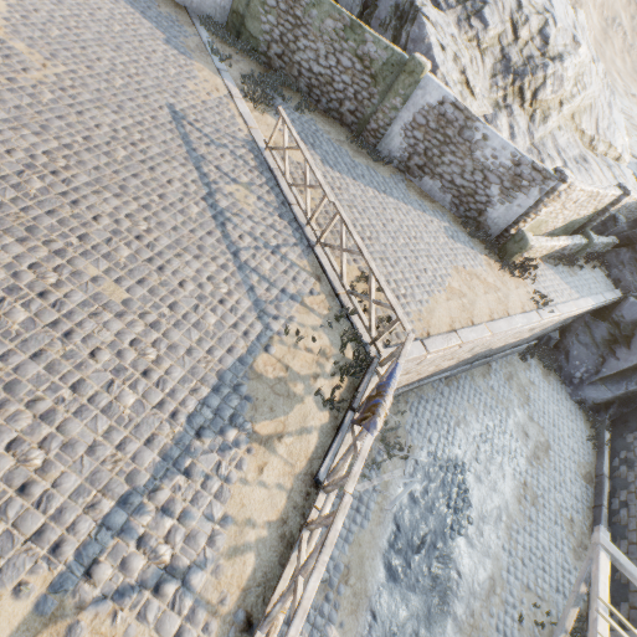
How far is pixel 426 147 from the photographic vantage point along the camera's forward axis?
1361cm

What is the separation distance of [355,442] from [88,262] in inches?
213

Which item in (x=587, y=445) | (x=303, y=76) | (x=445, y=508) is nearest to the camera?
(x=445, y=508)

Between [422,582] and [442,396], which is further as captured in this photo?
[442,396]

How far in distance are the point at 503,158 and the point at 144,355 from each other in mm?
12469

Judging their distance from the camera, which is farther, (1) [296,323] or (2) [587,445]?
(2) [587,445]

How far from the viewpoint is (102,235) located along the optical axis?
721 cm

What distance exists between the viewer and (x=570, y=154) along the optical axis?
1816 cm

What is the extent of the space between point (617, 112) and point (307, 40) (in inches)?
848

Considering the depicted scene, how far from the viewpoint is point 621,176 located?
2052 cm

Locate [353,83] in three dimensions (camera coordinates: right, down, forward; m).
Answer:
(1.20, -8.13, 13.36)

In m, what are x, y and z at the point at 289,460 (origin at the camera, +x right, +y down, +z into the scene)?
(-0.46, 2.29, 6.59)

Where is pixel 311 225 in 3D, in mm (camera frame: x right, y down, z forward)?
(-186, -2344, 9850)

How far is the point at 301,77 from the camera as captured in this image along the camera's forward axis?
1394 centimetres

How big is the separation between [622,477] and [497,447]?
17.1 ft

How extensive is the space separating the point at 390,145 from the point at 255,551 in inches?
518

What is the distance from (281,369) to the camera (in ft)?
24.4

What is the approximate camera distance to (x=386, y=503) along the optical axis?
10707 mm

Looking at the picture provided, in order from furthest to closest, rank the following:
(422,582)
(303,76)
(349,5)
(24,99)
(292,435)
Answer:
(349,5) > (303,76) > (422,582) > (24,99) > (292,435)

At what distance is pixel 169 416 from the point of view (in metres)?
6.08

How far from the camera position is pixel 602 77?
23.6 m

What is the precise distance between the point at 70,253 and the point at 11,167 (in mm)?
2153
